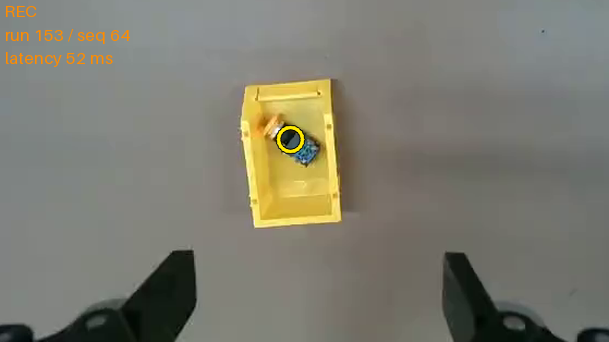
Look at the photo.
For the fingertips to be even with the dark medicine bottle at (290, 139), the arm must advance 16.7 inches.
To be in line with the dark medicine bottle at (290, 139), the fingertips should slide 2.9 inches left.
